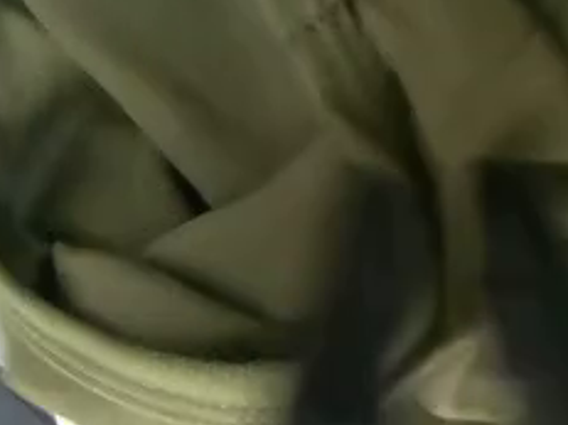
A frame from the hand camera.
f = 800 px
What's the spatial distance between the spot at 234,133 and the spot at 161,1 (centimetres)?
That's roughly 3.2cm.
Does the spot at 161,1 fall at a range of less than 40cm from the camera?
yes
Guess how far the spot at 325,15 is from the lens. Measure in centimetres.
About 13.4cm.
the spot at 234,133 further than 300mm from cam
no
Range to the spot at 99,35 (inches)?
It's roughly 6.8in from the lens.
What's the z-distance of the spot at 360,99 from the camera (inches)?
Roughly 5.3in from the viewpoint.
